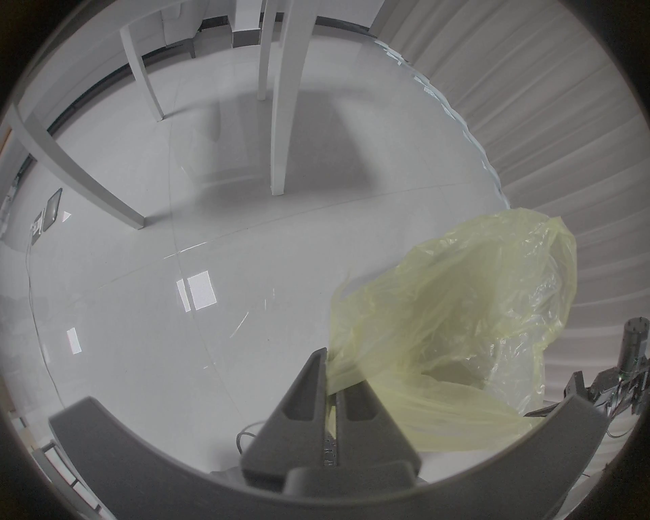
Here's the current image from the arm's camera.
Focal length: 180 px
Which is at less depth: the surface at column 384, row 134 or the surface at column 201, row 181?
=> The surface at column 201, row 181 is nearer the lens.
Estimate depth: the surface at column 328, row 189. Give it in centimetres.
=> That's 40.8 centimetres.
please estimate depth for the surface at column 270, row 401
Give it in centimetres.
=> That's 29.2 centimetres.
